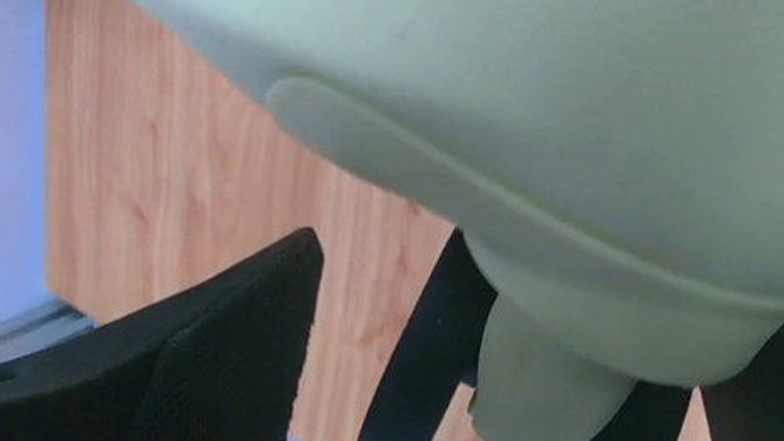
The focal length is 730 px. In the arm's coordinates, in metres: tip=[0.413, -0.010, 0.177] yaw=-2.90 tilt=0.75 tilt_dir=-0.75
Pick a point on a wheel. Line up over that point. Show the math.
Wheel: at (438, 345)
Spot straight below the gripper: (499, 257)
Offset right in the picture ≈ 0.006 m, ignoring height (the point only appears left of the landing spot because of the viewpoint)
Offset up in the picture ≈ -0.002 m
Picture right, in the arm's axes = (cos(yaw), sin(yaw)) = (cos(-2.90), sin(-2.90)) = (-0.971, -0.239)
Picture up, in the arm's axes = (-sin(yaw), cos(yaw)) = (0.239, -0.971)
Move = offset right × picture right + offset up × picture up = 0.006 × (-0.971, -0.239) + (-0.002) × (0.239, -0.971) = (-0.006, 0.001) m
New position = tip + move = (0.413, -0.010) + (-0.006, 0.001) = (0.407, -0.009) m
Length of the move = √((-0.006)² + 0.001²) = 0.006 m
Lined up before moving (within 0.02 m)? 0.006 < 0.02, so yes
